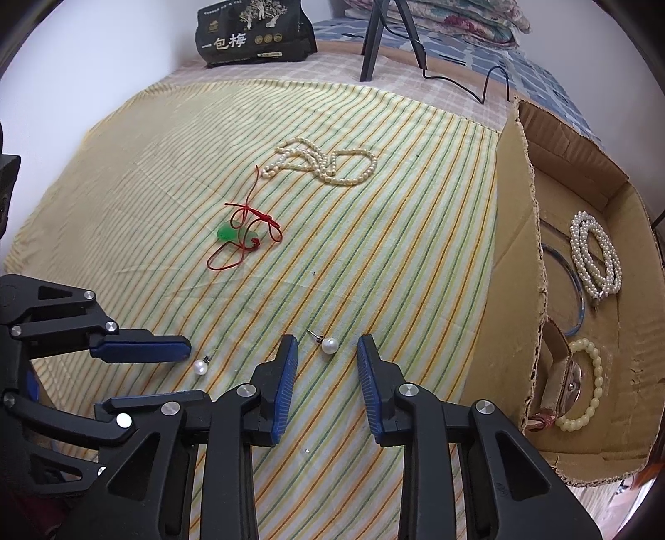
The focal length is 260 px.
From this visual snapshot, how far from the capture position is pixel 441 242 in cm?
14.5

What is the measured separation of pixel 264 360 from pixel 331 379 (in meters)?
0.04

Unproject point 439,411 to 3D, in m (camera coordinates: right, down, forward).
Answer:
(0.034, 0.041, 0.064)

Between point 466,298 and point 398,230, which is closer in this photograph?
point 466,298

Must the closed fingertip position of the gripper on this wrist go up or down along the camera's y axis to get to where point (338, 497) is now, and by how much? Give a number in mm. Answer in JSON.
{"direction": "down", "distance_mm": 72}

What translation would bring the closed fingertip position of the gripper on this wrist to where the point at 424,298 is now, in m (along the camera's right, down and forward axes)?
(0.052, -0.025, 0.003)

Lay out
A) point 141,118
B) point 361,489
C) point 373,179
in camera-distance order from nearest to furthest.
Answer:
point 361,489
point 373,179
point 141,118

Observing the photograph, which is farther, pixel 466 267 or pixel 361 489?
pixel 466 267

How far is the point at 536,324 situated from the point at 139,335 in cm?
17.5

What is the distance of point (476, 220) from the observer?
0.15 metres

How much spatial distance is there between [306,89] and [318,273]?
9.51 inches

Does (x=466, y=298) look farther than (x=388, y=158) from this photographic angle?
No

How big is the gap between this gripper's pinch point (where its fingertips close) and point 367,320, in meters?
0.02

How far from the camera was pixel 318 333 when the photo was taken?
5.06 inches

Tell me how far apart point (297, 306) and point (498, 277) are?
0.366 feet

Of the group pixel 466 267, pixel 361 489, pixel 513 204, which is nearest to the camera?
pixel 361 489

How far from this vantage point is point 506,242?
11.6cm

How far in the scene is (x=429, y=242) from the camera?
0.15 metres

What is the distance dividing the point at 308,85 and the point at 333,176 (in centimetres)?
17.6

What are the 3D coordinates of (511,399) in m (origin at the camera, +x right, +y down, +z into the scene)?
(0.061, 0.040, 0.061)

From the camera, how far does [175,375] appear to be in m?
0.12

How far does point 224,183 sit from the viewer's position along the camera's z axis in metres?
0.18

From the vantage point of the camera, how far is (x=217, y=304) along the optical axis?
13.8 centimetres

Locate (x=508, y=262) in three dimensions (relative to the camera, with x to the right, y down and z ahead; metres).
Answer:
(0.092, -0.007, 0.107)

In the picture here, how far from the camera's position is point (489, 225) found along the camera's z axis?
0.490 feet

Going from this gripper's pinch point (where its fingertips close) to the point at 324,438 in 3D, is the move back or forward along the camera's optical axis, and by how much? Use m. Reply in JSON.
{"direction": "back", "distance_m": 0.023}

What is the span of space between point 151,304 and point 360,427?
0.15 metres
